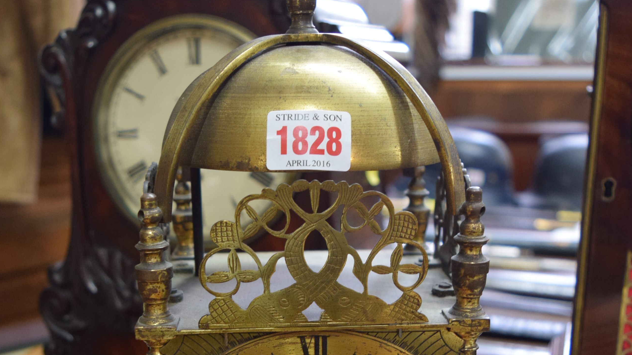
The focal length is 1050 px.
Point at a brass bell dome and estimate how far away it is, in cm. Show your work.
Pixel: (306, 86)
Edge pixels: (182, 95), (433, 104)
Span in the image = √((433 - 182)² + (104 - 95)²) = 251 px
True span ≈ 12.3 cm
Depth = focal length · true span / span in the image = 1050 · 12.3 / 251 = 51.5 cm
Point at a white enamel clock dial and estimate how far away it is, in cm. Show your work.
Pixel: (153, 97)
Edge pixels: (107, 186), (195, 15)
Span in the image = √((195 - 107)² + (186 - 15)²) = 192 px
True span ≈ 14.6 cm
Depth = focal length · true span / span in the image = 1050 · 14.6 / 192 = 79.8 cm
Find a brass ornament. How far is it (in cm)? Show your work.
Pixel: (297, 266)
Edge pixels: (200, 271), (424, 249)
Span in the image = √((424 - 200)² + (271 - 249)²) = 225 px
True span ≈ 11.0 cm
Depth = focal length · true span / span in the image = 1050 · 11.0 / 225 = 51.3 cm
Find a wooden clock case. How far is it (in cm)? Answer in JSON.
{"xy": [73, 80], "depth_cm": 80.7}
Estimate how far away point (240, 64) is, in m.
0.522
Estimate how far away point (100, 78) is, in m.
0.800
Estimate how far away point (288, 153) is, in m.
0.492
